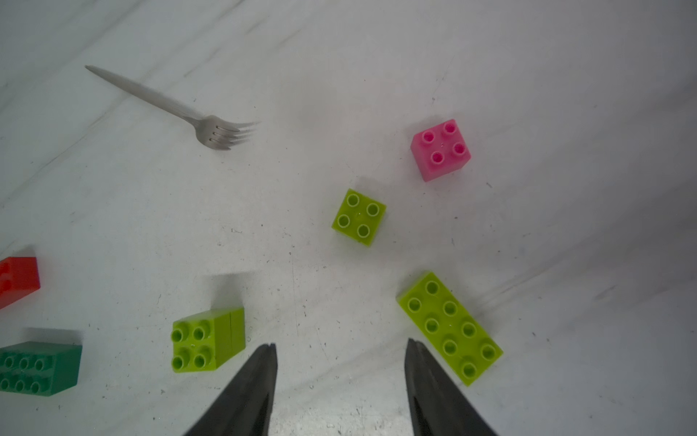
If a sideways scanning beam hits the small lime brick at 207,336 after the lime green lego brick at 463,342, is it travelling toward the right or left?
left
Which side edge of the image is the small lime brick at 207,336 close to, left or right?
left
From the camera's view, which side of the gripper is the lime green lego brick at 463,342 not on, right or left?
left
